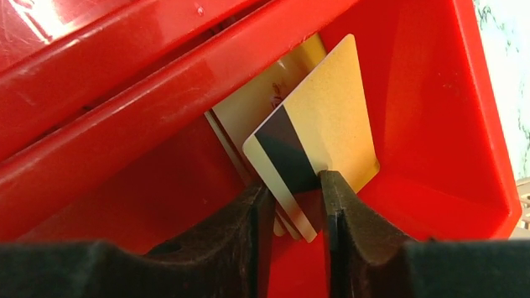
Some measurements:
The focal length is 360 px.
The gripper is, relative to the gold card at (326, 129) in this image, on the left.
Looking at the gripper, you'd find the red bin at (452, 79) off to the right in this shot.
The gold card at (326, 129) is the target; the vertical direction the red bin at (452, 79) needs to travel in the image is down.
